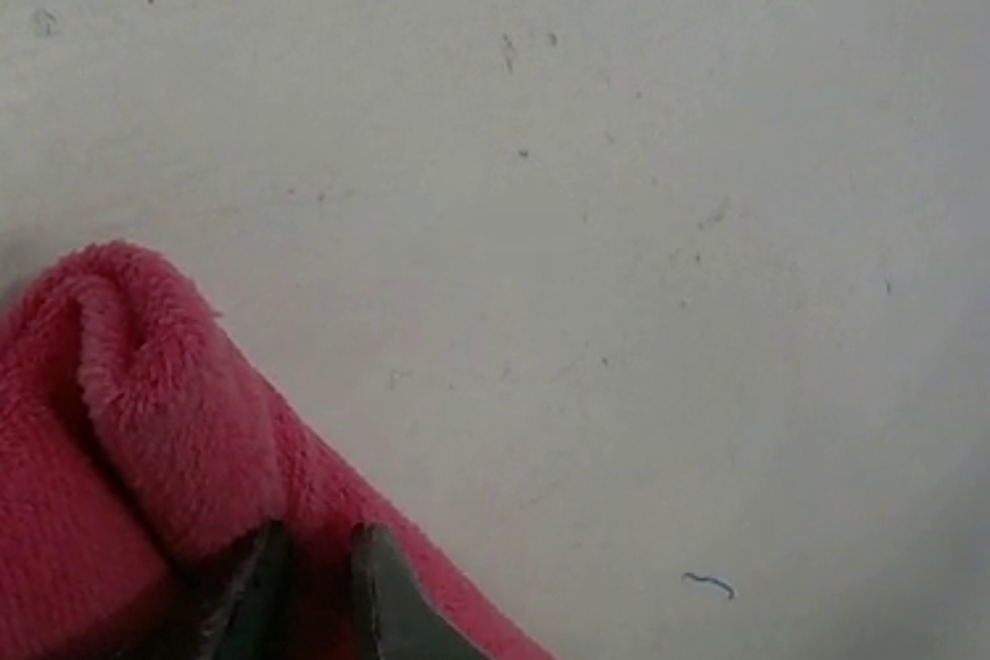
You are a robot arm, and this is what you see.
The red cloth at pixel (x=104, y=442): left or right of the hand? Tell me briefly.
In this image, the red cloth at pixel (x=104, y=442) sits on the gripper's left.

